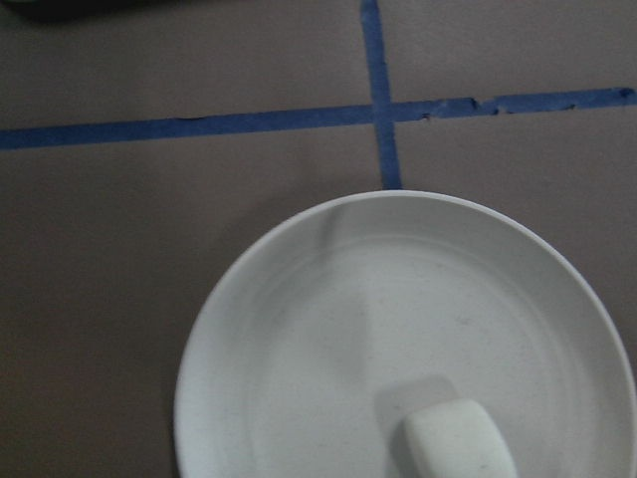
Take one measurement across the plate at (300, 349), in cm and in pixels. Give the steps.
Real size ≈ 18.9 cm
Opposite edges: (191, 334), (617, 334)
Size in the image = 617 − 191 = 426 px
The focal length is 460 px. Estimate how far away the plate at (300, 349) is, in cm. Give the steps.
Depth = focal length × real size / size in the image = 460 × 18.9 / 426 = 20.4 cm
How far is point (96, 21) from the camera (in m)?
0.237
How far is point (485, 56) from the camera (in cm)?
24.3
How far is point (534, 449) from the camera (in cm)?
22.3
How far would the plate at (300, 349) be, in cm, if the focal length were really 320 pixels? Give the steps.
Depth = focal length × real size / size in the image = 320 × 18.9 / 426 = 14.2 cm
